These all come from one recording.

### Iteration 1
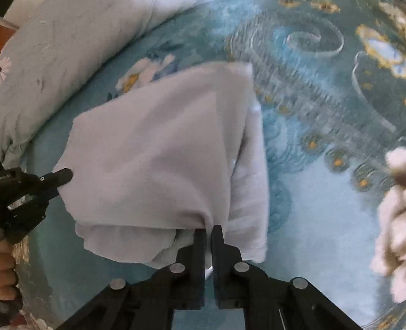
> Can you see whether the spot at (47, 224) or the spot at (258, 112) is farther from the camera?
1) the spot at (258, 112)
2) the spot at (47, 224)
2) the spot at (47, 224)
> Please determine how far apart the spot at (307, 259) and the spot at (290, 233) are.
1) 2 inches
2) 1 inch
2) 1 inch
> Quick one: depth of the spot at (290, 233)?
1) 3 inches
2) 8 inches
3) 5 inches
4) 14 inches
3) 5 inches

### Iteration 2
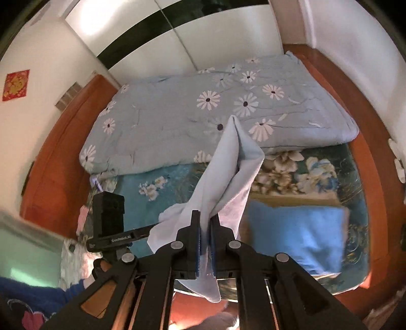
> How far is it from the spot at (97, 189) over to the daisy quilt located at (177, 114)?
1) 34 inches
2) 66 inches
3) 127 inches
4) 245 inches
1) 34 inches
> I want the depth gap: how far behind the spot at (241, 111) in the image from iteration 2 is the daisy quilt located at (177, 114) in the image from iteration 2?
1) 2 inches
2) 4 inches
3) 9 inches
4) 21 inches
3) 9 inches
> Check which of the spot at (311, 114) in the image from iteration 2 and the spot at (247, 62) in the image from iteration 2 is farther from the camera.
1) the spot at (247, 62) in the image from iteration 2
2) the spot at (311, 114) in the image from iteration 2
1) the spot at (247, 62) in the image from iteration 2
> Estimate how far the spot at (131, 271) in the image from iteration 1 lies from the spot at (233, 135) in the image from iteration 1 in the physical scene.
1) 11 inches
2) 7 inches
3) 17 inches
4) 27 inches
2) 7 inches
